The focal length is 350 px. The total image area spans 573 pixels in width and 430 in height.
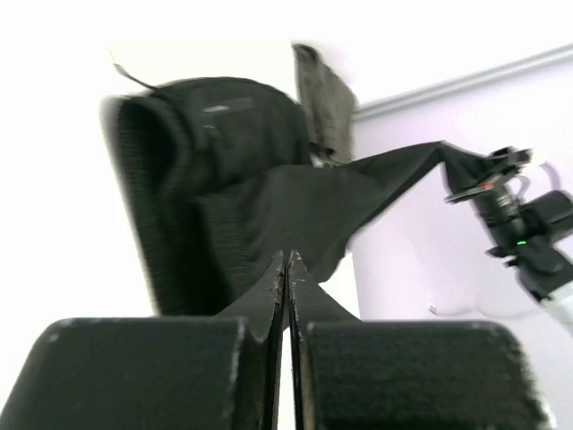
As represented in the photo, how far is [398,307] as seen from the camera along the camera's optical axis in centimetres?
82.9

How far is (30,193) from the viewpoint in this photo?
7.72 inches

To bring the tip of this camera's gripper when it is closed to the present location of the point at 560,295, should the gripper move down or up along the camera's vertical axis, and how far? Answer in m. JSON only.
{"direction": "down", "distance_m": 0.092}

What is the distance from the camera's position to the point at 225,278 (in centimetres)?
29.1

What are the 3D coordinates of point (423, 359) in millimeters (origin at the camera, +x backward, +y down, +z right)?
(-32, 13, 13)

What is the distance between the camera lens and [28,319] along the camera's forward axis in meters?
0.18

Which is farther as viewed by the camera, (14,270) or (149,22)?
(149,22)

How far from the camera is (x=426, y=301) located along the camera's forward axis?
809 mm

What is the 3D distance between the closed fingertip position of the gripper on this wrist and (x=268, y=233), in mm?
208

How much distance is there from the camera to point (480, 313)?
0.76 metres

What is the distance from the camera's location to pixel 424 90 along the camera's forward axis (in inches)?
35.63

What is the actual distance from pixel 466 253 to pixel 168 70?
0.73 metres

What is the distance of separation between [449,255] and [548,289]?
0.32 m

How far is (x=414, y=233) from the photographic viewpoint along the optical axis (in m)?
0.86

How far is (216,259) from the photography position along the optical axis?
0.29 metres

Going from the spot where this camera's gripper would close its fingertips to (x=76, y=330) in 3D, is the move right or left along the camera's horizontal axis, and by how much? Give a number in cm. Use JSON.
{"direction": "left", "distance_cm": 1.9}

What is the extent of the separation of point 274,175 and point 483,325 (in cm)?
35.2

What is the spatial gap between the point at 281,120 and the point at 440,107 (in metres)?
0.57

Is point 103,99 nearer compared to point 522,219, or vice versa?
point 103,99

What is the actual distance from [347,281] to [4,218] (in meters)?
0.66

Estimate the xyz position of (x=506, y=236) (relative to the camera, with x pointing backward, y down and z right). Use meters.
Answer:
(-0.539, 0.028, 0.337)

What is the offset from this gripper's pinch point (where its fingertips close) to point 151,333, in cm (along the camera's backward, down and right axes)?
(11.5, -0.6, -1.2)

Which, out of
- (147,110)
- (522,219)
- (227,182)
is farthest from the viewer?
(522,219)

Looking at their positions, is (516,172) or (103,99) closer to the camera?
(103,99)

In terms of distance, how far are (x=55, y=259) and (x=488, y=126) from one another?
93.1cm

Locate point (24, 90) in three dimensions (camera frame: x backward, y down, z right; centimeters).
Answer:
(-20.4, -7.5, -15.6)

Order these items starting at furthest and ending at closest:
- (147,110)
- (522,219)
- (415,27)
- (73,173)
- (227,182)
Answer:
(415,27) > (522,219) > (227,182) > (147,110) > (73,173)
